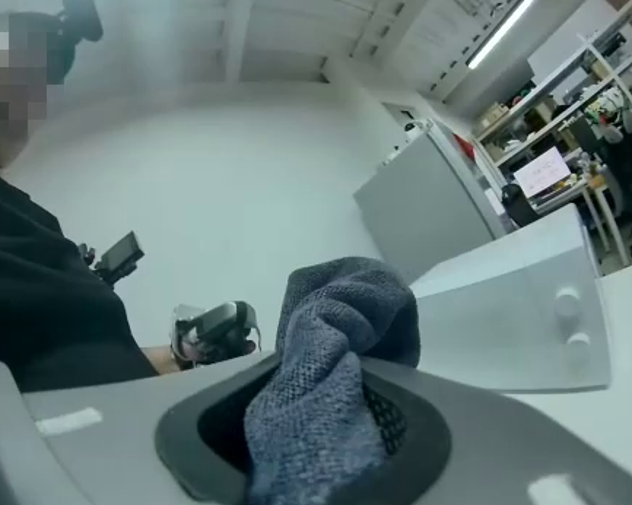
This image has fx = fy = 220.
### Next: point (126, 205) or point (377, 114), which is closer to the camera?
point (126, 205)

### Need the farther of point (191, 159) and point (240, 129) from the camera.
point (240, 129)

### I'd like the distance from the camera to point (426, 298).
approximately 424 millimetres

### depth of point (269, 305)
approximately 893 millimetres

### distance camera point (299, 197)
approximately 1128 millimetres

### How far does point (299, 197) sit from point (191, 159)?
approximately 603 millimetres

